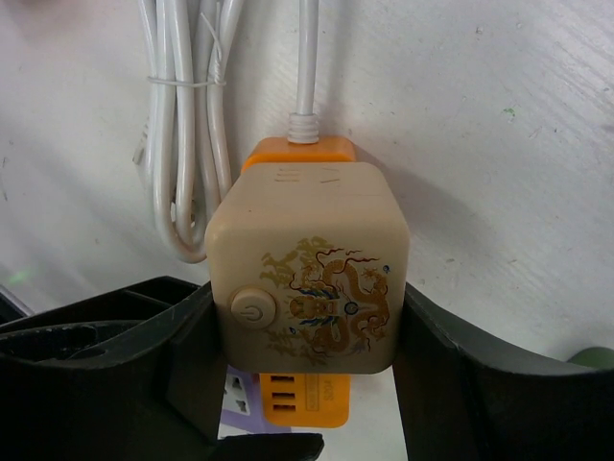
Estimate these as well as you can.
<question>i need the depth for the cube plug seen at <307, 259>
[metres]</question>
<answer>~0.105 m</answer>
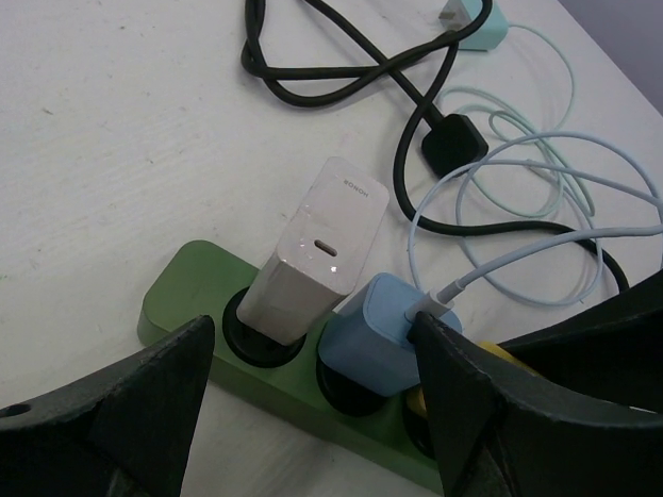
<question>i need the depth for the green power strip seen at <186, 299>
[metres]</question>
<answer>~0.172 m</answer>
